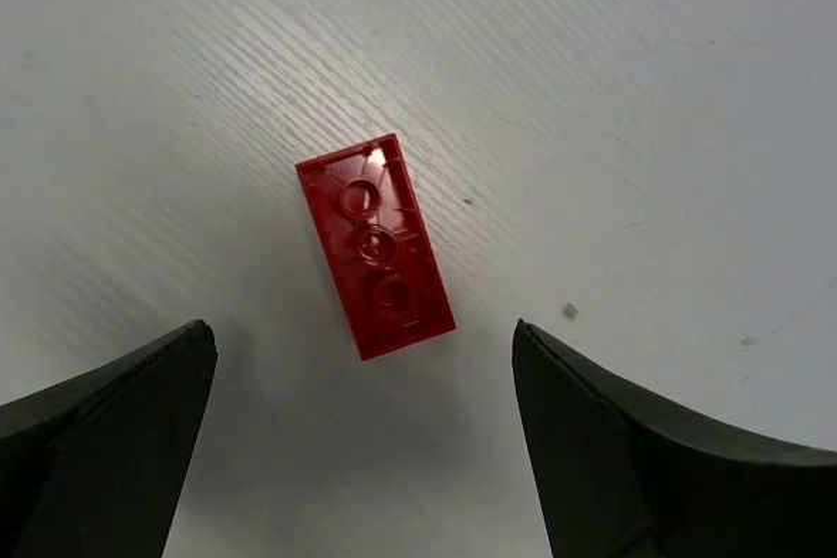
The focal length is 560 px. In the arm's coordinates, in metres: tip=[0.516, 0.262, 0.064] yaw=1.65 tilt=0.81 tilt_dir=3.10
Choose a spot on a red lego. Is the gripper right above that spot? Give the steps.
Red lego: at (361, 200)
Going straight down, the gripper lands at: (355, 321)
Error right in the image ≈ 0.001 m
Error up in the image ≈ 0.037 m
Image right, in the arm's axes = (cos(yaw), sin(yaw)) = (cos(1.65), sin(1.65)) = (-0.079, 0.997)
Image up, in the arm's axes = (-sin(yaw), cos(yaw)) = (-0.997, -0.079)
Move = error right · image right + error up · image up = 0.001 · (-0.079, 0.997) + 0.037 · (-0.997, -0.079) = (-0.037, -0.002) m
Goal = tip + move = (0.516, 0.262) + (-0.037, -0.002) = (0.479, 0.260) m
Distance to move = √((-0.037)² + (-0.002)²) = 0.037 m
Lined up (within 0.02 m)? 0.037 ≥ 0.02, so no
